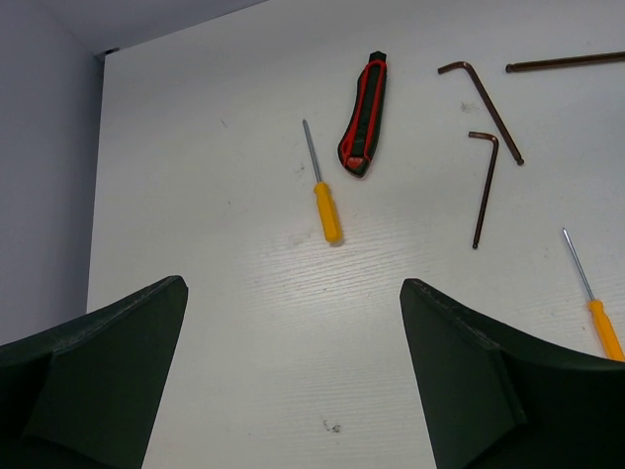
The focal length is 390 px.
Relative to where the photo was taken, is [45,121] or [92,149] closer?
[45,121]

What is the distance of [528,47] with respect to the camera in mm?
429

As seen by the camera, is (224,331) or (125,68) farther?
(125,68)

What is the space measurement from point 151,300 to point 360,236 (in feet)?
0.991

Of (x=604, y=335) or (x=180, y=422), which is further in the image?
(x=180, y=422)

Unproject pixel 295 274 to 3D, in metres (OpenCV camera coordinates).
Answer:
(-0.018, 0.042, 0.407)

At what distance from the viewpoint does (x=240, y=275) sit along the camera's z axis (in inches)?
16.62

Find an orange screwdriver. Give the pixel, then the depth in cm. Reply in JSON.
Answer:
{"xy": [325, 196], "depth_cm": 41.4}

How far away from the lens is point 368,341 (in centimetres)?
36.7

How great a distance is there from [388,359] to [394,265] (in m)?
0.090

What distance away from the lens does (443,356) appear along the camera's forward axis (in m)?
0.105

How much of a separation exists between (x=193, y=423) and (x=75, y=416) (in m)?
0.345

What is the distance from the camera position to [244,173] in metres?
0.465

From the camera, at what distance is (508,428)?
71 mm

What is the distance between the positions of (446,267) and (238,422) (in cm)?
25.2

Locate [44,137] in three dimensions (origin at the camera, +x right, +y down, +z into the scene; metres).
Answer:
(-0.348, -0.127, 0.494)

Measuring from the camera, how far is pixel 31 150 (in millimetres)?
469

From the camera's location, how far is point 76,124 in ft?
1.820
